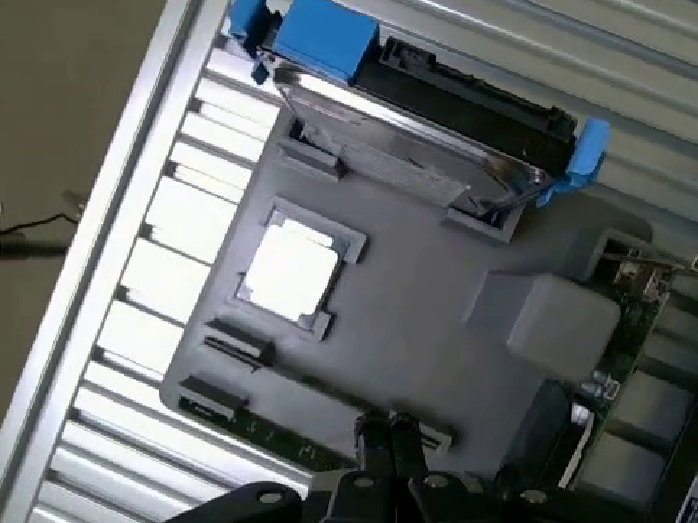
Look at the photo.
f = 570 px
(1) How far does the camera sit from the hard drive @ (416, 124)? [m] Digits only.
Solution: 0.173
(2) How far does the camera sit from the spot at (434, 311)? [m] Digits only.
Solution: 0.315
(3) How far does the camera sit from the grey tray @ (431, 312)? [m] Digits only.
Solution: 0.315
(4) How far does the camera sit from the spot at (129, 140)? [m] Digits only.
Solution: 0.334
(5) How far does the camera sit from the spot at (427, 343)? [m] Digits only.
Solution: 0.315
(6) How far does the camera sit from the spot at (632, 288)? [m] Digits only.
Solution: 0.251
